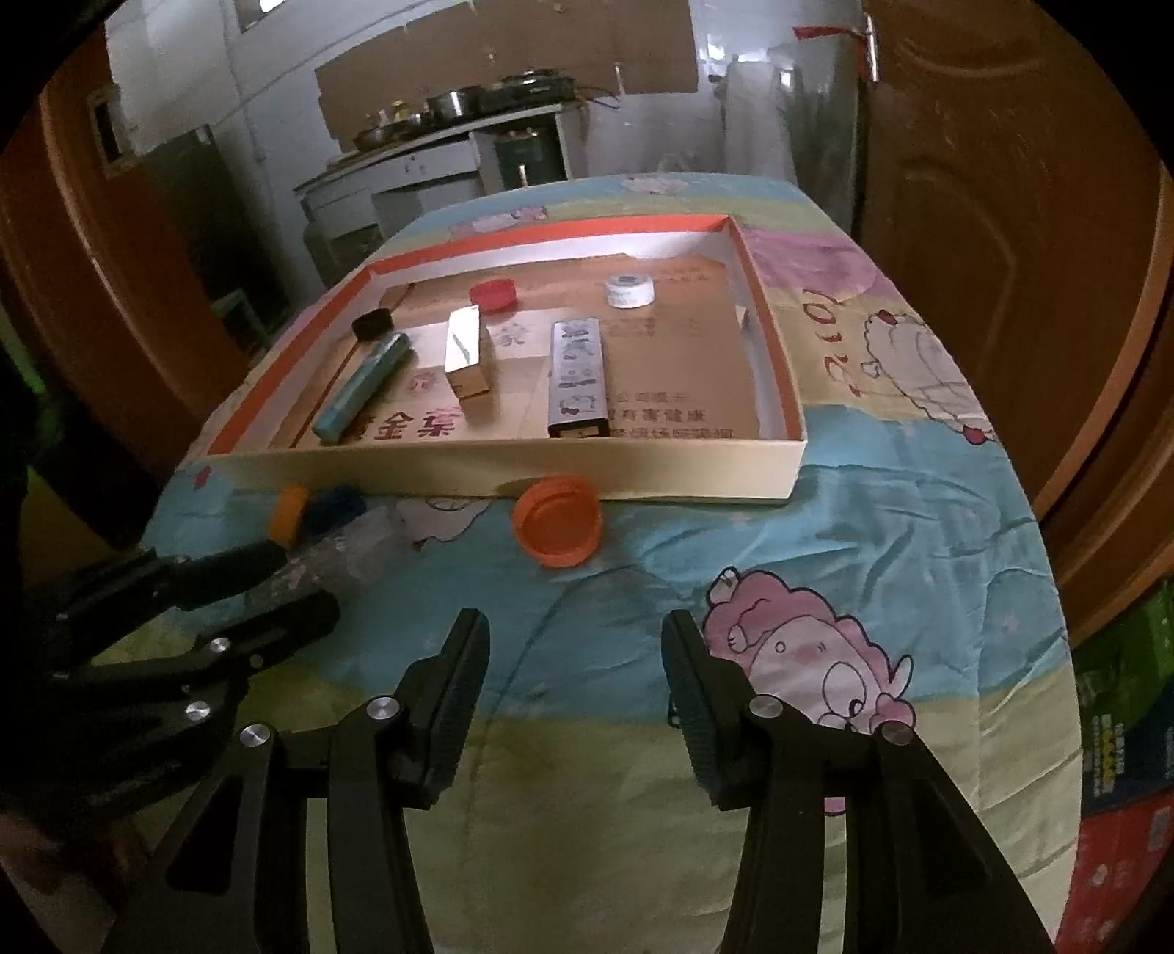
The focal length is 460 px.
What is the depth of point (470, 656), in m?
0.100
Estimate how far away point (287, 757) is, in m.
0.061
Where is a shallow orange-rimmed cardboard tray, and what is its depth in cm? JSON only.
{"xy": [706, 422], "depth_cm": 18.3}
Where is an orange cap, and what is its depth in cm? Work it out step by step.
Pixel: (556, 518)
Endpoints: (550, 477), (563, 567)
Span in the image = sqrt((563 - 550)^2 + (567 - 477)^2) = 91 px
True span: about 3.2 cm
Distance from the camera = focal length * true span / span in the image = 460 * 3.2 / 91 = 16.2 cm
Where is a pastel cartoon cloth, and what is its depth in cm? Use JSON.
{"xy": [899, 591], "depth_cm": 12.5}
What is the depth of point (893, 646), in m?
0.115
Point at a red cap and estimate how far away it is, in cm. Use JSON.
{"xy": [499, 293], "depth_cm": 25.9}
